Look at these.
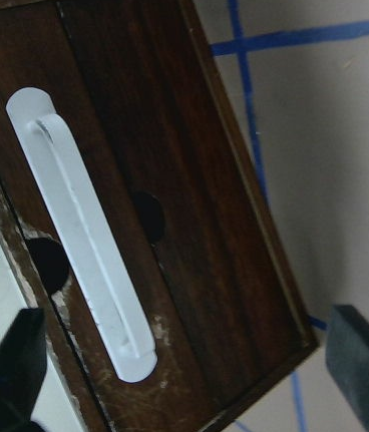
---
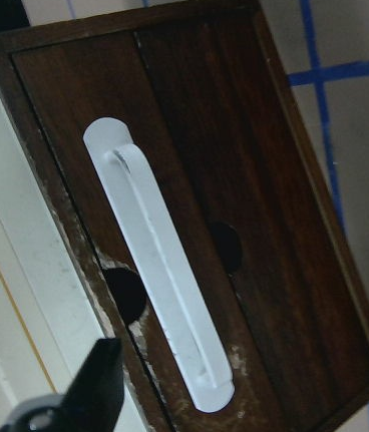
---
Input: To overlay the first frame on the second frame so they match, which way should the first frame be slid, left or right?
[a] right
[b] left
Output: a
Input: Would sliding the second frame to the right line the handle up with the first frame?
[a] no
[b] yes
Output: a
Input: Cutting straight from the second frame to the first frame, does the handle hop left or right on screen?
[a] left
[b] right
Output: a
